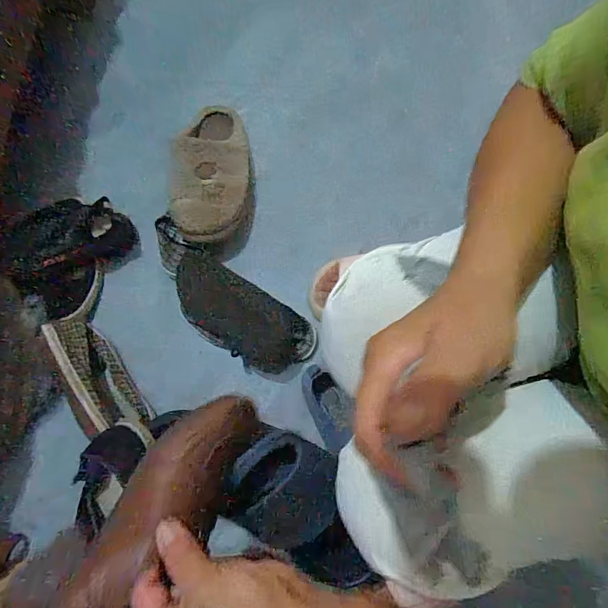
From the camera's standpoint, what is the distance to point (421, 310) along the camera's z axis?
221 millimetres

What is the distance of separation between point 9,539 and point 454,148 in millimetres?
879

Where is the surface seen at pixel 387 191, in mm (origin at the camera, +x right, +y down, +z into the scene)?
(146, -196, 714)

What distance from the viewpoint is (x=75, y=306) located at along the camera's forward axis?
66.1 centimetres

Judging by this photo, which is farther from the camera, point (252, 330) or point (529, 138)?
point (252, 330)

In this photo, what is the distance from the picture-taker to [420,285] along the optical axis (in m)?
0.272

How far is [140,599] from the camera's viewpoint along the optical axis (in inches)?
10.22

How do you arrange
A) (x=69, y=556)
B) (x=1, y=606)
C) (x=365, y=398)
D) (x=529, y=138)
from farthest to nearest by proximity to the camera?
(x=69, y=556)
(x=1, y=606)
(x=529, y=138)
(x=365, y=398)

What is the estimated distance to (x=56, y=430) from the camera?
64.8 centimetres

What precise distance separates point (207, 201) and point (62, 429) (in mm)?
429

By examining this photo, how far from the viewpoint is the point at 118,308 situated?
690mm

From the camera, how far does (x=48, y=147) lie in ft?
2.113

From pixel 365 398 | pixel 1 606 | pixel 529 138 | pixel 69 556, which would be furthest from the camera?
pixel 69 556

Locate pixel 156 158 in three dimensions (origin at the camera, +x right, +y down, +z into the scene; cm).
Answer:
(-26.9, -26.6, 74.2)

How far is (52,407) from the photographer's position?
2.131 ft

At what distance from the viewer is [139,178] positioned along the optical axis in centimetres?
73.6

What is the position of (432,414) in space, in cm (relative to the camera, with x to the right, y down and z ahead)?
(6.0, 5.1, 19.1)

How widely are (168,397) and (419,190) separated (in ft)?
1.784

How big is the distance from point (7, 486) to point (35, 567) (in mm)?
121

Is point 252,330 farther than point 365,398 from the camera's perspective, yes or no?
Yes

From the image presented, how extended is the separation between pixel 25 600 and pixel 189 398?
1.087 ft

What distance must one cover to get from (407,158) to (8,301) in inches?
26.07

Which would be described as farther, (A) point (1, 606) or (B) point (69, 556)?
(B) point (69, 556)
